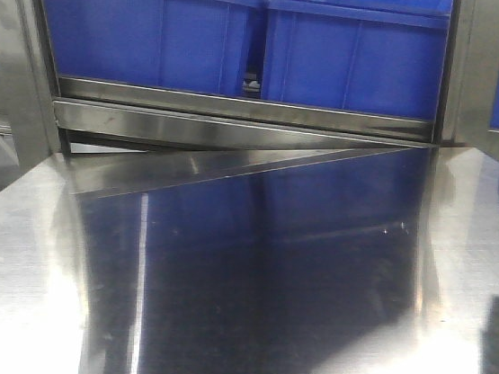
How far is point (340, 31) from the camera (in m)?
0.676
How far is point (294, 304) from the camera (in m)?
0.313
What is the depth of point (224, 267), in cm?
36.3
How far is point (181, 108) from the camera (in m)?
0.684
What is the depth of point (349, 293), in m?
0.324
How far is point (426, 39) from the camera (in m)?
0.680
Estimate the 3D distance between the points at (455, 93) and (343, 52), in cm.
17.7
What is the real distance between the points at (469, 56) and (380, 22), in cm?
13.7
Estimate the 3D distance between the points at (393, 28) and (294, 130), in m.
0.210
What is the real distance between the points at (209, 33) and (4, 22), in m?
0.288
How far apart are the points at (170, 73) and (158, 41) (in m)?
0.051
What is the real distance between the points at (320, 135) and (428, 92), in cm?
18.8
